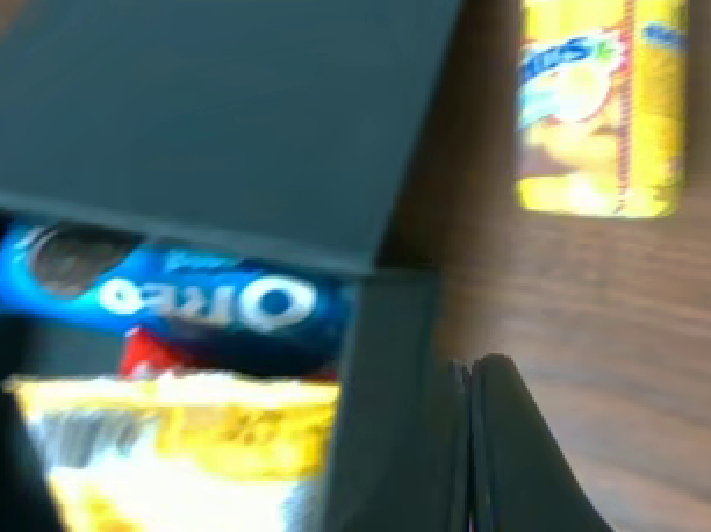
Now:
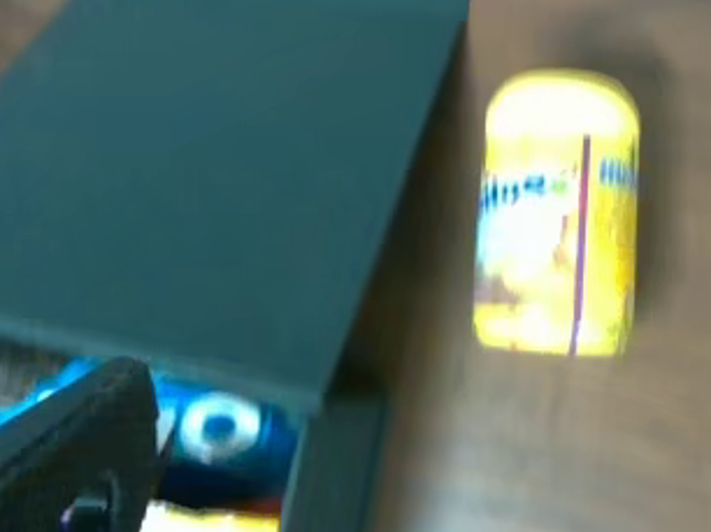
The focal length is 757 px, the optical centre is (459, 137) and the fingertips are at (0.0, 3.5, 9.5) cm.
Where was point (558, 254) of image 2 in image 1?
[603, 122]
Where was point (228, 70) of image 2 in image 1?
out of view
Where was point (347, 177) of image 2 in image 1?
[385, 57]
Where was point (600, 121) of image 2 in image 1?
out of view
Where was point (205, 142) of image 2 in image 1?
[243, 33]
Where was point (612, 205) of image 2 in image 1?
[657, 73]
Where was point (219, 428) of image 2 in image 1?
[276, 303]
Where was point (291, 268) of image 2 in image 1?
[335, 146]
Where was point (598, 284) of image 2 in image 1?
[645, 149]
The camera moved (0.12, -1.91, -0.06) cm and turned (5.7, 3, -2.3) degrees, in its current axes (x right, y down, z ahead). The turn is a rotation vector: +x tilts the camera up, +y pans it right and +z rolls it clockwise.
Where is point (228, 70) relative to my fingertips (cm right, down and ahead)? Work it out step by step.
Same point in image 1: out of view, so can't triangulate
Estimated depth ≈ 32.8 cm
Right of the camera = (x − centre x) × depth ÷ focal length = (228 − 459) × 32.8 ÷ 757 = -10.0 cm
Down from the camera = (y − centre y) × depth ÷ focal length = (70 − 137) × 32.8 ÷ 757 = -2.9 cm
Offset = (right, down, depth) − fingertips = (-10.0, -2.9, 32.8) − (0.0, 3.5, 9.5) = (-10.0, -6.4, 23.3) cm
Is that point where the fingertips would close? no
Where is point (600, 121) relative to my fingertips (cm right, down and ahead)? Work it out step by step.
Same point in image 1: out of view, so can't triangulate
Estimated depth ≈ 26.1 cm
Right of the camera = (x − centre x) × depth ÷ focal length = (600 − 459) × 26.1 ÷ 757 = 4.9 cm
Down from the camera = (y − centre y) × depth ÷ focal length = (121 − 137) × 26.1 ÷ 757 = -0.6 cm
Offset = (right, down, depth) − fingertips = (4.9, -0.6, 26.1) − (0.0, 3.5, 9.5) = (4.9, -4.1, 16.6) cm
Is that point where the fingertips would close? no
